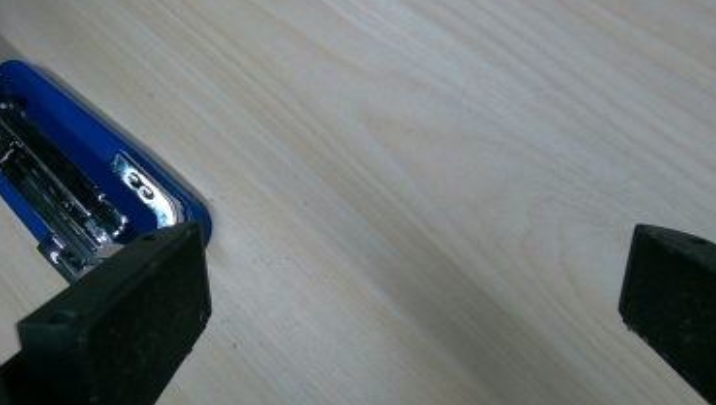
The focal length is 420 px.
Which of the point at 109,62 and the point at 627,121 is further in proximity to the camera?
the point at 109,62

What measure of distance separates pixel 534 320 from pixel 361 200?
0.079m

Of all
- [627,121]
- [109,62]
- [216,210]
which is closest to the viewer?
[627,121]

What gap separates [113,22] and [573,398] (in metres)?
0.258

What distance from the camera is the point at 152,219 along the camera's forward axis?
170 mm

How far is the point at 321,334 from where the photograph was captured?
164 millimetres

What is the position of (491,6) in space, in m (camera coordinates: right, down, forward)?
(0.055, -0.081, 0.173)

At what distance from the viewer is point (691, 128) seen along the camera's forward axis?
150 mm

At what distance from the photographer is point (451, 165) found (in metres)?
0.165

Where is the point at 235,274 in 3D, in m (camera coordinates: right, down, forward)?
(-0.050, 0.029, 0.175)

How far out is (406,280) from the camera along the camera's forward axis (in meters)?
0.161

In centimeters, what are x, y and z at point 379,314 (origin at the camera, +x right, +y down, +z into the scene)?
(0.8, 4.3, 16.1)

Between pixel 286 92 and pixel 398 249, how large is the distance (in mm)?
83

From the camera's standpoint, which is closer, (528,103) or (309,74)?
(528,103)

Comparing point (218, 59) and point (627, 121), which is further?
point (218, 59)

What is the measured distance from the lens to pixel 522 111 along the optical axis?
163mm

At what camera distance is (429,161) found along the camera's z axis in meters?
0.167

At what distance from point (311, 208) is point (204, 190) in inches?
1.91

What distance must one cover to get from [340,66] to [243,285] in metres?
0.100

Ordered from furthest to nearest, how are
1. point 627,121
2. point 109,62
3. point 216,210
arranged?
1. point 109,62
2. point 216,210
3. point 627,121

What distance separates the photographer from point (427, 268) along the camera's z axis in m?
0.160

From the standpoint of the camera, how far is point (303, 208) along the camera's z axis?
174 millimetres

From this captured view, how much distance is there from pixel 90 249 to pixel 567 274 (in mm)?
180
